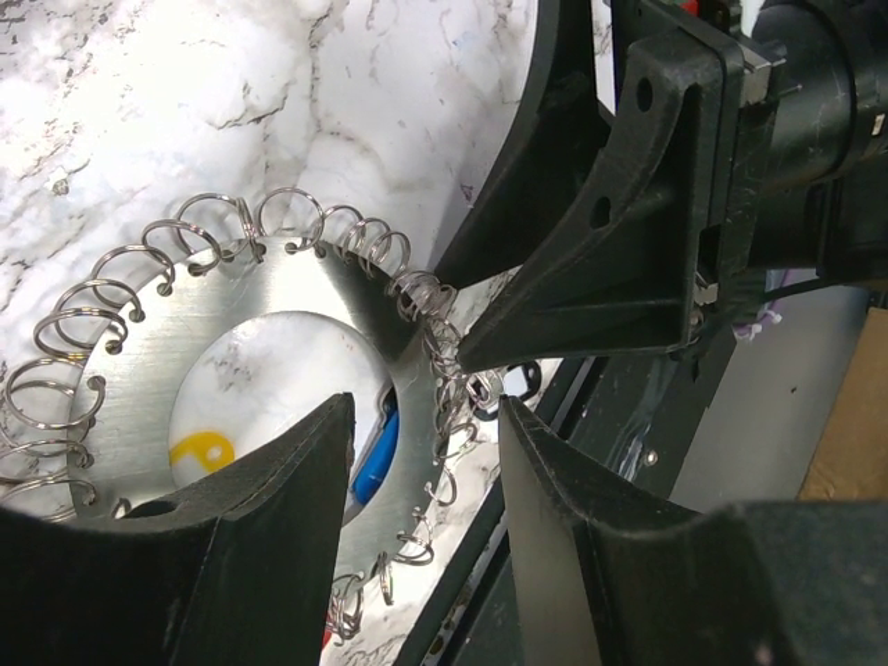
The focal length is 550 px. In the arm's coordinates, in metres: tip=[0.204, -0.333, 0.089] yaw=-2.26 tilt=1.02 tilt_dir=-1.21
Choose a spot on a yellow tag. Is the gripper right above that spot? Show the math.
Yellow tag: pixel (211, 447)
Spot straight below the gripper: (307, 383)
Offset right in the image ≈ -0.035 m
Offset up in the image ≈ -0.020 m
Image right, in the arm's axes = (cos(yaw), sin(yaw)) = (cos(-2.26), sin(-2.26)) = (-0.636, -0.772)
Image up, in the arm's axes = (-sin(yaw), cos(yaw)) = (0.772, -0.636)
Move = offset right * image right + offset up * image up = -0.035 * (-0.636, -0.772) + (-0.020) * (0.772, -0.636) = (0.007, 0.040) m
Goal = tip + move = (0.204, -0.333) + (0.007, 0.040) = (0.211, -0.293) m
Length of the move = sqrt(0.007^2 + 0.040^2) = 0.041 m
Lined up (within 0.02 m)? 0.041 >= 0.02, so no
